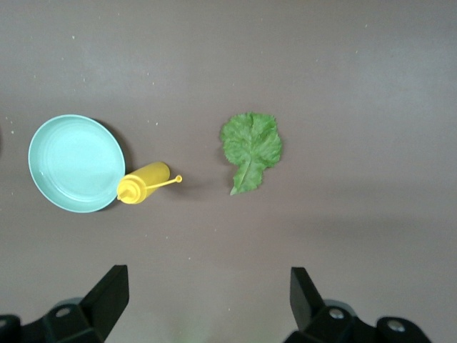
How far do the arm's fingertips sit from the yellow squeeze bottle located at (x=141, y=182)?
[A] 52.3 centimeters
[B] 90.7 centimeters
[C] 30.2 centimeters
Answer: [C]
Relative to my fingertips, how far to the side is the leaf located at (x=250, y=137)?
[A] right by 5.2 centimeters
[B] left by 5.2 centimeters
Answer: [A]
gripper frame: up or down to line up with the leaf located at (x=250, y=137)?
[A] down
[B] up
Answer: [B]
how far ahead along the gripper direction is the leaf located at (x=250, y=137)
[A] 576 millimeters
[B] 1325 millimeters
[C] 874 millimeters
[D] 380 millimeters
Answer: [D]
